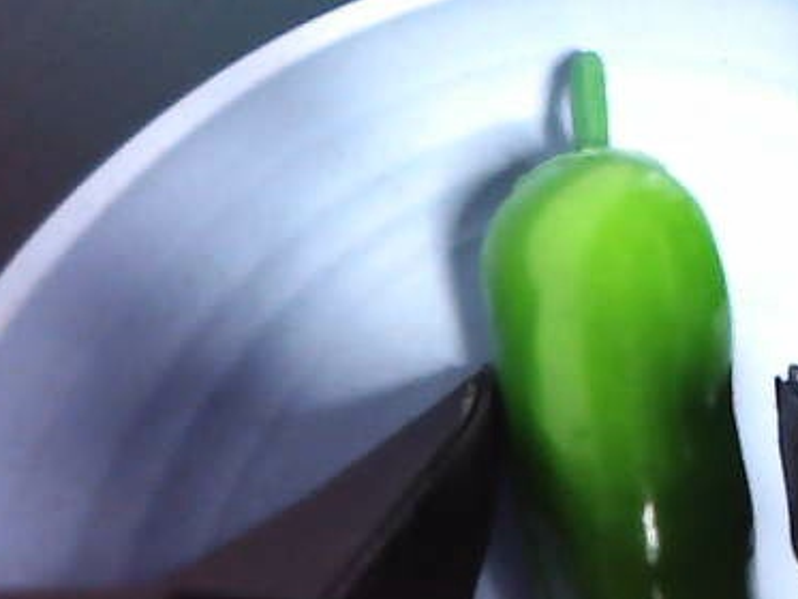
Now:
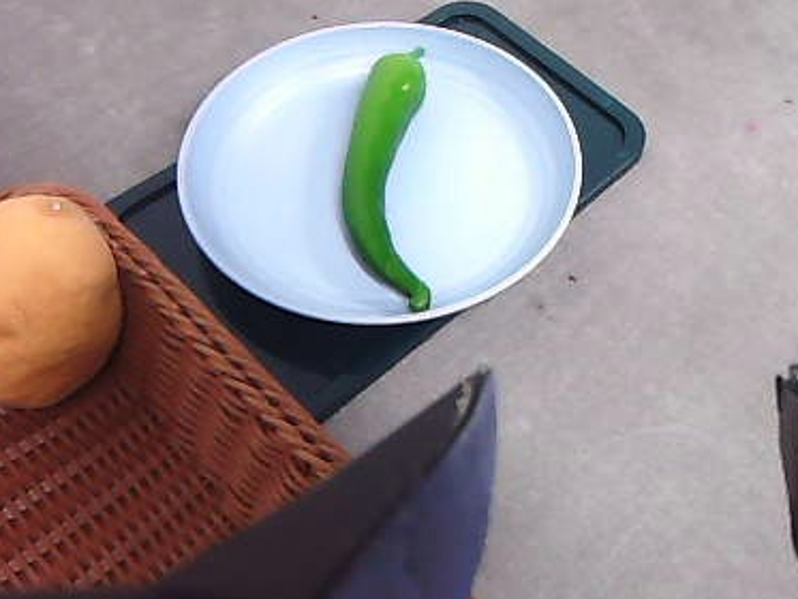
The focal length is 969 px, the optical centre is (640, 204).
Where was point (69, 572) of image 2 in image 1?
out of view
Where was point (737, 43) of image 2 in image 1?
out of view
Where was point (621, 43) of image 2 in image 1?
out of view
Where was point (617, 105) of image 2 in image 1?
out of view
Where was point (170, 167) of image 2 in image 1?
out of view
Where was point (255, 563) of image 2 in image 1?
on the gripper
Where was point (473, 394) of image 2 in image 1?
on the gripper
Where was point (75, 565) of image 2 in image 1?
out of view
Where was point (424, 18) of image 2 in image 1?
out of view
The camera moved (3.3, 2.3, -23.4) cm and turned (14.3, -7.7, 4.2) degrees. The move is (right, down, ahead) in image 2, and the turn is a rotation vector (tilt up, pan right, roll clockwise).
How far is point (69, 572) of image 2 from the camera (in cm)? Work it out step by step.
Same point in image 1: out of view, so can't triangulate
Depth ≈ 37.9 cm
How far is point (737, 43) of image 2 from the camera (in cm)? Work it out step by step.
Same point in image 1: out of view, so can't triangulate
Depth ≈ 64.2 cm
